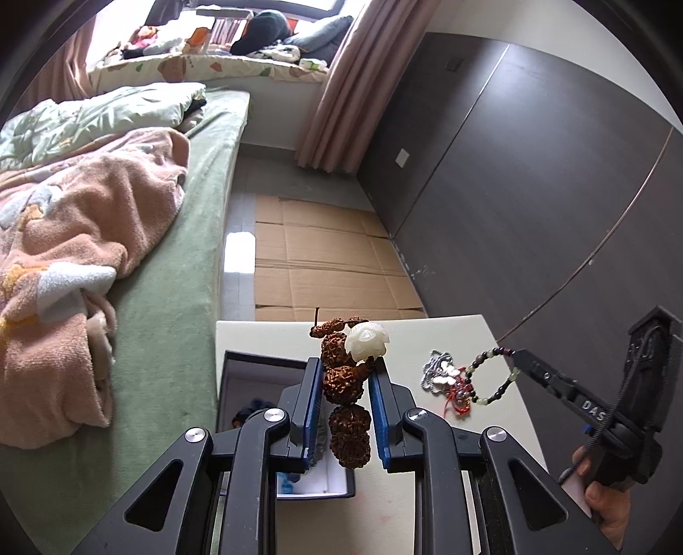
### From the camera, how far is the bench at (x=384, y=518) in centimetres?
The distance between the lens and the bench at (x=384, y=518) is 18.8 centimetres.

### When you look at this picture and think about how far things are from the camera, which would you say is nearer, the bed at (x=179, y=298) or the white carved bead at (x=366, y=340)?
Checking the bed at (x=179, y=298) against the white carved bead at (x=366, y=340), the one with less depth is the white carved bead.

### Distance from camera to point (x=440, y=255): does it exceed 41 centimetres?
yep

### Please report the distance between the lens and point (x=325, y=302). In centimetres, please.
The distance between the lens and point (x=325, y=302) is 91.7 centimetres.

### what depth is point (x=249, y=171) at
In centimetres, please.
Point (x=249, y=171) lies at roughly 129.3 centimetres from the camera.

### Range to point (x=238, y=170) in centimetres?
In this image, the depth of point (x=238, y=170) is roughly 126.8 centimetres.

### Which is farther away in this picture, point (x=433, y=425) or point (x=274, y=401)?
Given point (x=433, y=425) and point (x=274, y=401), the farther one from the lens is point (x=274, y=401).

